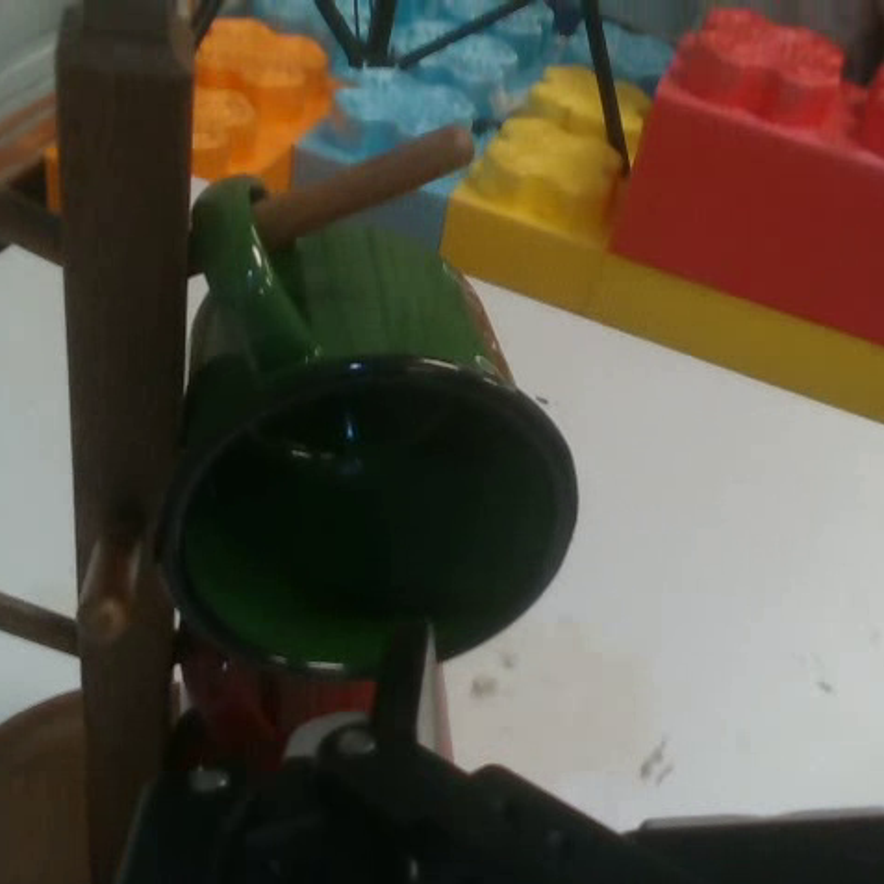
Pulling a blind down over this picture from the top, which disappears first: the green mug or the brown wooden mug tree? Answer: The green mug
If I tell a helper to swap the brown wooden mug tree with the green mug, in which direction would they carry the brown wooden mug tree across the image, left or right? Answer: Right
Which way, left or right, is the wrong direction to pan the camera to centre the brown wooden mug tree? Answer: Right
